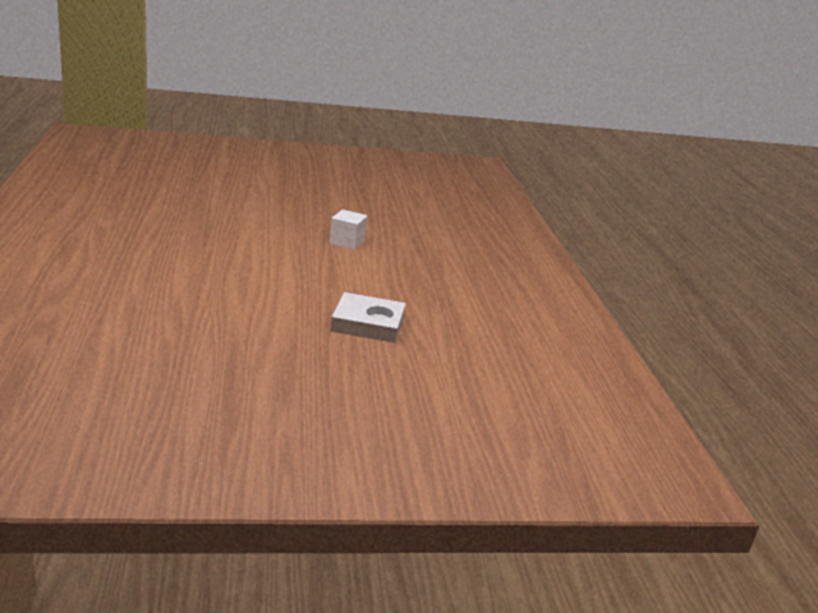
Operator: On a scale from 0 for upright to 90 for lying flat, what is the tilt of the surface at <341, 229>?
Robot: 0°.
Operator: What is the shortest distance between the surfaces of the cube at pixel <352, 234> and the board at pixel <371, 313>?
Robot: 15 centimeters.
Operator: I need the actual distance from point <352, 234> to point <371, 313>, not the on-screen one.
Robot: 17 centimeters.
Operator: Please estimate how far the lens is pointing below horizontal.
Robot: 27°.
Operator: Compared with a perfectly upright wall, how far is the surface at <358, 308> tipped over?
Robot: 90°.
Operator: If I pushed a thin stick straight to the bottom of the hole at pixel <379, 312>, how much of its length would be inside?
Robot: 1 centimeter.
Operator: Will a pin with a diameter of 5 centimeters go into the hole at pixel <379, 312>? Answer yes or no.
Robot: No.
